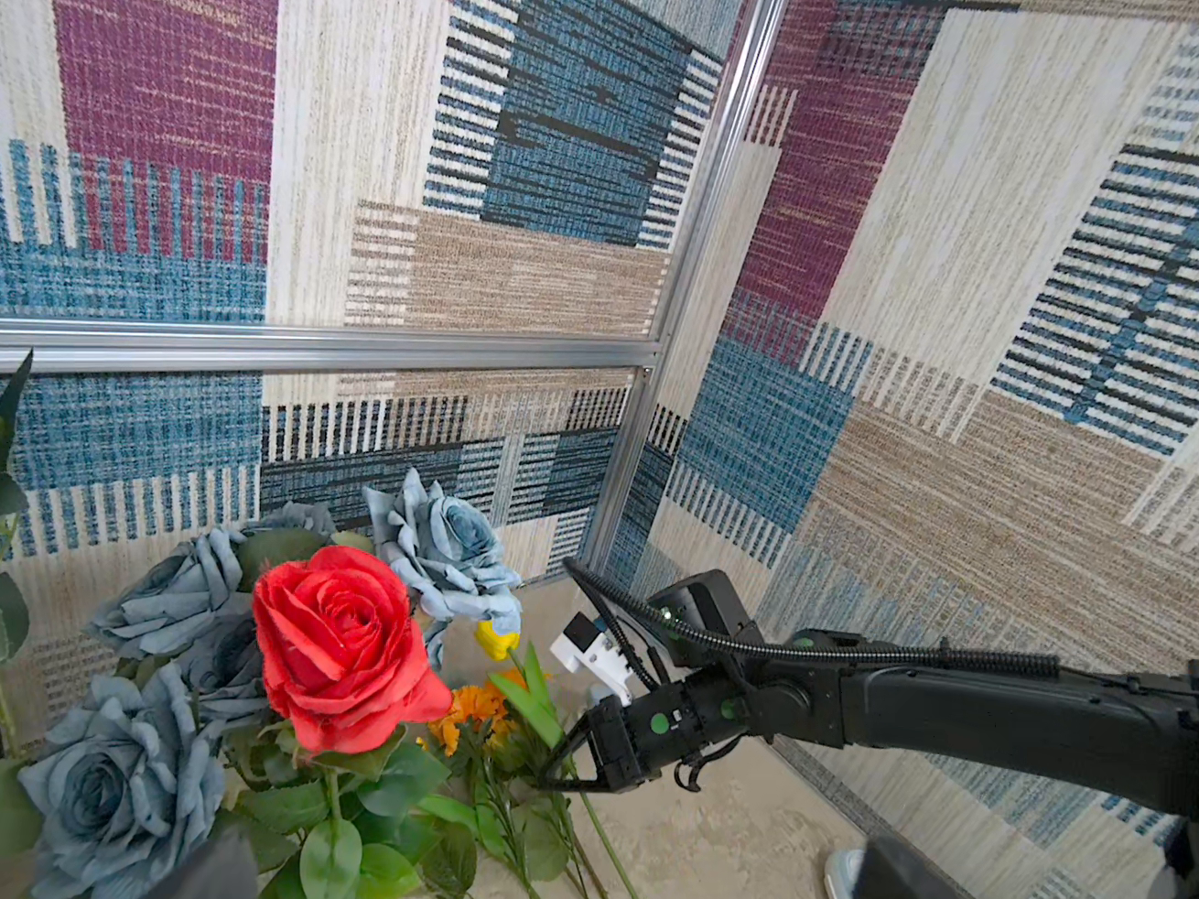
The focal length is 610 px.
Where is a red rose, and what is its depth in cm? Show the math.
Location: (349, 677)
Opposite edges: (302, 561), (380, 745)
Size in the image = √((380 - 302)² + (745 - 561)²) = 200 px
Actual size ≈ 7.6 cm
Distance from the camera = focal length · actual size / size in the image = 610 · 7.6 / 200 = 23.2 cm
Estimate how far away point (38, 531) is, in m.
0.517
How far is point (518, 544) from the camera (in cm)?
96.5
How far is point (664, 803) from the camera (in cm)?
72.7
